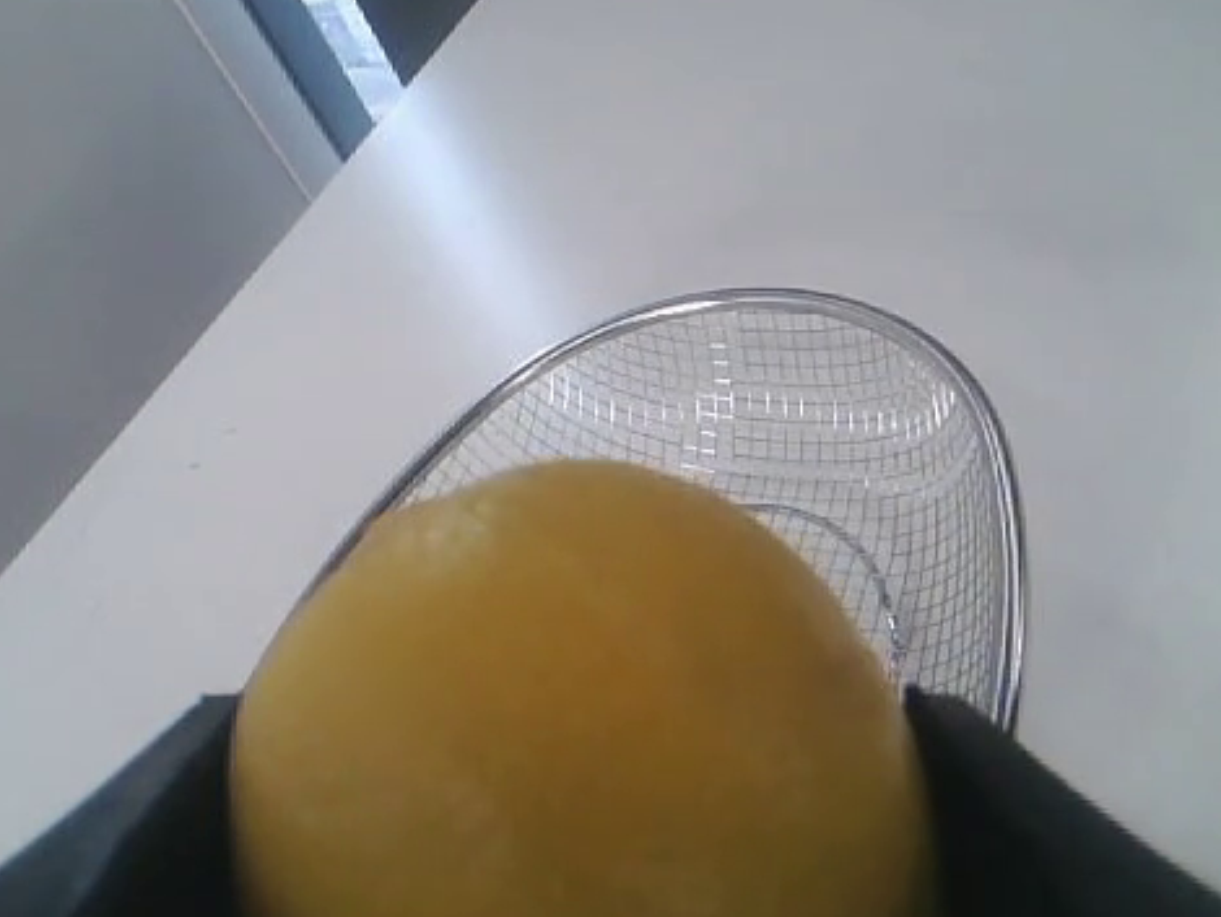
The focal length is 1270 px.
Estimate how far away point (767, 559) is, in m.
0.102
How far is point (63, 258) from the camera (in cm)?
99.1
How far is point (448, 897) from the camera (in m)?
0.087
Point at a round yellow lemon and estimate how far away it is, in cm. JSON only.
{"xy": [583, 837], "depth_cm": 8.7}
